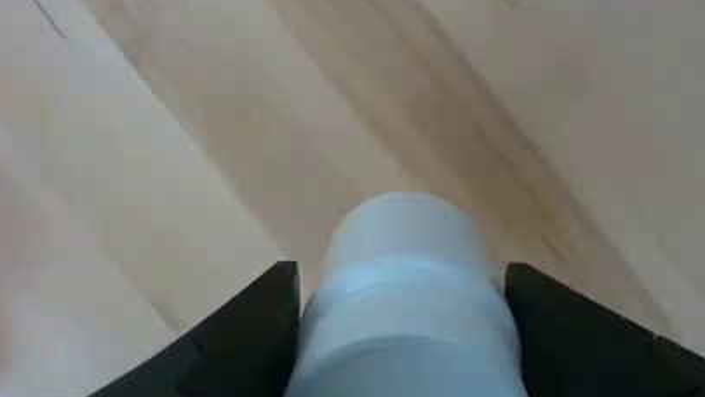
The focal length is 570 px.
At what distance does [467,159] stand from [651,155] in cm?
5.2

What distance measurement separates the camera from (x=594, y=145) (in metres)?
0.162

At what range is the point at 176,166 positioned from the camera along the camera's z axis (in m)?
0.175

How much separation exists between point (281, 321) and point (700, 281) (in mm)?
139

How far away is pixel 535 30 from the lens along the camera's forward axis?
0.522ft

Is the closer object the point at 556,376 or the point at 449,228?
the point at 556,376

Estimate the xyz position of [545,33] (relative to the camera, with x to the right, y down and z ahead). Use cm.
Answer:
(5.5, -4.7, 15.9)

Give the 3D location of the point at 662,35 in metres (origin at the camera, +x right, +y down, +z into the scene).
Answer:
(0.087, -0.045, 0.156)

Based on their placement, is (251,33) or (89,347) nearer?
(251,33)

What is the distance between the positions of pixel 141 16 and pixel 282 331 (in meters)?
0.125

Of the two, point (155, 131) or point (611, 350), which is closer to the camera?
point (611, 350)

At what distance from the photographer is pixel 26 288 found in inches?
7.32

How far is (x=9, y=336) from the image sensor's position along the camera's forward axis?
189mm

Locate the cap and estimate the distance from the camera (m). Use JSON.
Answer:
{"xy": [402, 392], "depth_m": 0.077}

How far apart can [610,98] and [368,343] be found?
120 millimetres

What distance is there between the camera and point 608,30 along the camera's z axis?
0.157m

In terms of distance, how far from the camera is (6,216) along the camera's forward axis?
0.599 ft

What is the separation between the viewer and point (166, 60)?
170 millimetres
